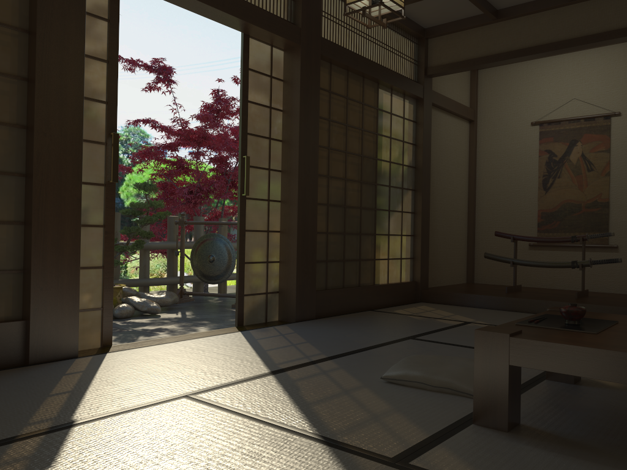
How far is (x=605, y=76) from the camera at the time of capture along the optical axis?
20.0ft

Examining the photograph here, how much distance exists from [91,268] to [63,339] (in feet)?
1.59

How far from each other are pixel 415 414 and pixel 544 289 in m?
4.81

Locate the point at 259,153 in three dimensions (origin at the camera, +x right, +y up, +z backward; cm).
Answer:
(-43, 64, -430)

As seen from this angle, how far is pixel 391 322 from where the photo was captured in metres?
4.43

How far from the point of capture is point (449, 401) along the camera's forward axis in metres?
2.28

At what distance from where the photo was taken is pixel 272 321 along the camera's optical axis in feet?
14.4

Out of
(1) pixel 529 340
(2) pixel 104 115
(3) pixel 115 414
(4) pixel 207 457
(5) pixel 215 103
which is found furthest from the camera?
(5) pixel 215 103

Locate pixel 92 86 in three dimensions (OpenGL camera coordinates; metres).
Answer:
(-1.31, 0.88, -3.23)

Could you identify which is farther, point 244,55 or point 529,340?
point 244,55

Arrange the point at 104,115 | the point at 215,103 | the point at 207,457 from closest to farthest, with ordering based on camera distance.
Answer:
1. the point at 207,457
2. the point at 104,115
3. the point at 215,103

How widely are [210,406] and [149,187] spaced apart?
3728 millimetres

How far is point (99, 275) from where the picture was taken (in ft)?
10.8

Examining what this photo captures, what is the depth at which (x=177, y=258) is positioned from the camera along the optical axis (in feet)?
22.3

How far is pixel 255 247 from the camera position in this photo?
4280 millimetres

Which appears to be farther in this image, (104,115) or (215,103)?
(215,103)

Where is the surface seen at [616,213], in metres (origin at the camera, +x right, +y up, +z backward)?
(3.35, 0.24, -5.99)

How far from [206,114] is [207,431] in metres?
6.04

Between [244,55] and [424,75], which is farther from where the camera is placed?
[424,75]

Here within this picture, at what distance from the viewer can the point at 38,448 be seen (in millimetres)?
1695

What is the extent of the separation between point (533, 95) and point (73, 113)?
18.0 ft

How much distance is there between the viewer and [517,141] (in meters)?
6.70

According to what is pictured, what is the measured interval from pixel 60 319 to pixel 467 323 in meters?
3.05
